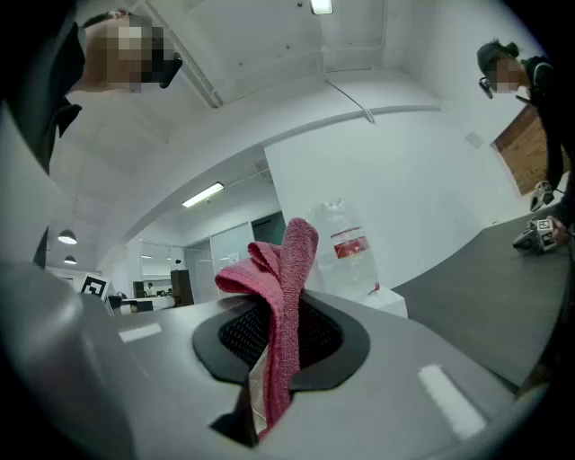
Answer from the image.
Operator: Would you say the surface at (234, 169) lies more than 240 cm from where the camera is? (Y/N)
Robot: N
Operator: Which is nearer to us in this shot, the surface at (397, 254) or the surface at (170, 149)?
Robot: the surface at (397, 254)
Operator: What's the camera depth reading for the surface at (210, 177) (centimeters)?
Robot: 122 cm
